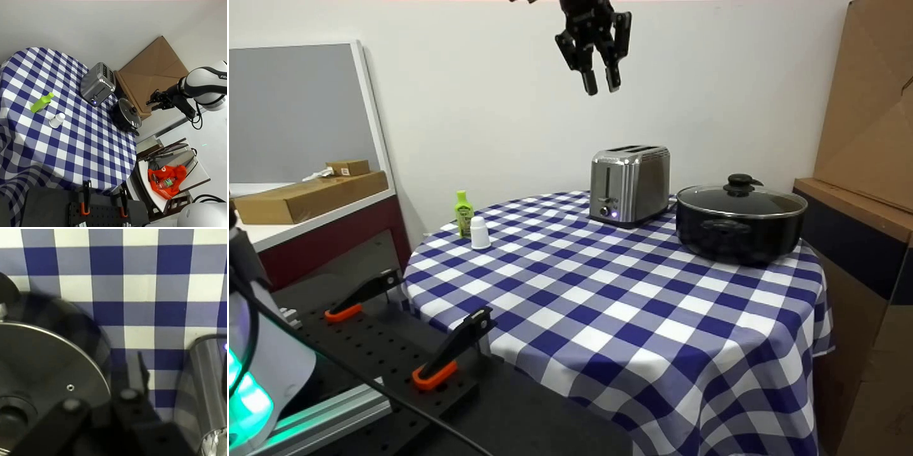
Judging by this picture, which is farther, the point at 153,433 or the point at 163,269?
the point at 163,269

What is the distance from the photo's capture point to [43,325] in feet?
1.446

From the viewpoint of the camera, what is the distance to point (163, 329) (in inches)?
21.56

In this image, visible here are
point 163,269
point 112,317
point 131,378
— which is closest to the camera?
point 131,378

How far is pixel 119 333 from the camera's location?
0.560 meters

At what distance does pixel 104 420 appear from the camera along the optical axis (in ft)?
0.397

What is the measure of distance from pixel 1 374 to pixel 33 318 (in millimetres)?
92

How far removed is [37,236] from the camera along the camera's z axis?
485mm

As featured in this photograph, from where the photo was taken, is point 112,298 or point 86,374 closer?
point 86,374

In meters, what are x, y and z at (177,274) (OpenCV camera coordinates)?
(0.085, -0.090, 0.496)

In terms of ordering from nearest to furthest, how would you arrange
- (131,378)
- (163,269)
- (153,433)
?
(153,433) < (131,378) < (163,269)

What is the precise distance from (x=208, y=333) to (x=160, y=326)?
0.230 feet

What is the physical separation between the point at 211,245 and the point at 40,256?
0.224m

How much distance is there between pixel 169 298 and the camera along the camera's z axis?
1.700 feet

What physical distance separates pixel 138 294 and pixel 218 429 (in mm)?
208

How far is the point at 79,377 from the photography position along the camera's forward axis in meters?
0.463

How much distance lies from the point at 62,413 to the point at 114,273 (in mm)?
407

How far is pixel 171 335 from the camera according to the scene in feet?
1.811

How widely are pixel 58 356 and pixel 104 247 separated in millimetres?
154

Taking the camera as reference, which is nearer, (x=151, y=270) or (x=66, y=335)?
(x=66, y=335)

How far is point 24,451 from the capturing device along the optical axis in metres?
0.097

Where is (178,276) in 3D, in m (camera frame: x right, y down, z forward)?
(0.087, -0.088, 0.498)

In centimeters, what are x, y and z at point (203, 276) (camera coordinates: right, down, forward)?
(11.9, -8.8, 49.5)
